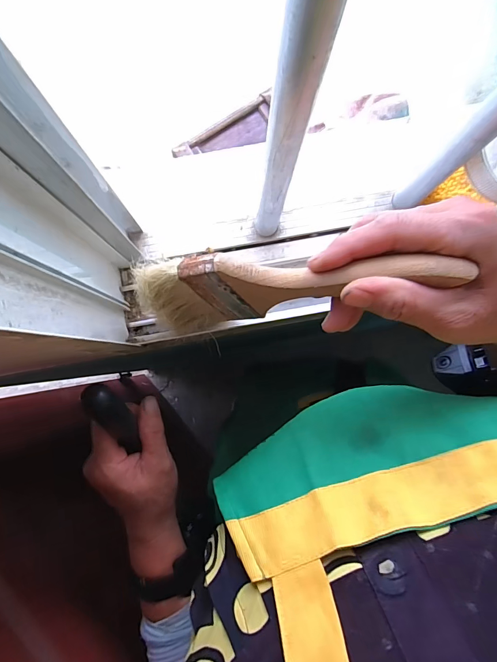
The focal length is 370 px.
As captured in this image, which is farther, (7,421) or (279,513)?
(7,421)

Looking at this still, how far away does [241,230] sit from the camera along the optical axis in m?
0.315

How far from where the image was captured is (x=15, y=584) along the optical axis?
347mm

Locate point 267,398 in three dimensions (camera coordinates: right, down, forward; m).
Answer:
(0.048, 0.175, 0.930)

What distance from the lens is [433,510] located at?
198 mm

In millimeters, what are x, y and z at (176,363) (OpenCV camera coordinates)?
(-271, 125, 1384)

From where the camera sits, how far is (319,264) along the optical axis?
206 mm

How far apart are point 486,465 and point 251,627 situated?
0.158 meters

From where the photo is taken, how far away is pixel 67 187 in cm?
17.3

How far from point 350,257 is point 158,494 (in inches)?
9.61

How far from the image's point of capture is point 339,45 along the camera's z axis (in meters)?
0.822

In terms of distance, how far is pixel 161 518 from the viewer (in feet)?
1.028

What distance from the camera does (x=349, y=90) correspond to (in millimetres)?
854

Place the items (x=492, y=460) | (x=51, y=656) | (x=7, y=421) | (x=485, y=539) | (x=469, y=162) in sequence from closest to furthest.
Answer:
1. (x=485, y=539)
2. (x=492, y=460)
3. (x=469, y=162)
4. (x=51, y=656)
5. (x=7, y=421)

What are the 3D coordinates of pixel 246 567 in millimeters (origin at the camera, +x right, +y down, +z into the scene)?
(-1, 139, 211)

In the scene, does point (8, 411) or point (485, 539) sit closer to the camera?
point (485, 539)

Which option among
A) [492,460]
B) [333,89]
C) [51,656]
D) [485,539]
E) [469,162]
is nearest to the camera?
[485,539]

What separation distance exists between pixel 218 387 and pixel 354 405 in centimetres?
112.2

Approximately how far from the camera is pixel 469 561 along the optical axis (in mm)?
177

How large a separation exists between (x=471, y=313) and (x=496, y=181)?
10.3 cm

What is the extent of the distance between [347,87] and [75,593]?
3.401ft

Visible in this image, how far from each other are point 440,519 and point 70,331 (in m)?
0.221

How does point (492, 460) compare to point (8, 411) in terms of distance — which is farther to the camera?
point (8, 411)
